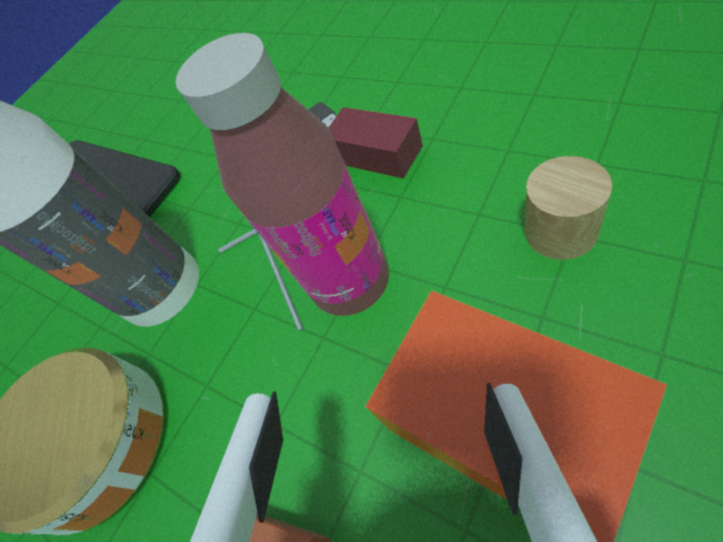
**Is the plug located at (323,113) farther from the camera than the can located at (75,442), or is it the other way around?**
The plug

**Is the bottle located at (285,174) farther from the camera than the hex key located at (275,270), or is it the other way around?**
The hex key

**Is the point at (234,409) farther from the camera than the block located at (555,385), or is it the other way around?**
The point at (234,409)

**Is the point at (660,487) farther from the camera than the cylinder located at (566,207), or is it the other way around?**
The cylinder located at (566,207)

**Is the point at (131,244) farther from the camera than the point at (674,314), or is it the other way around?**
The point at (131,244)

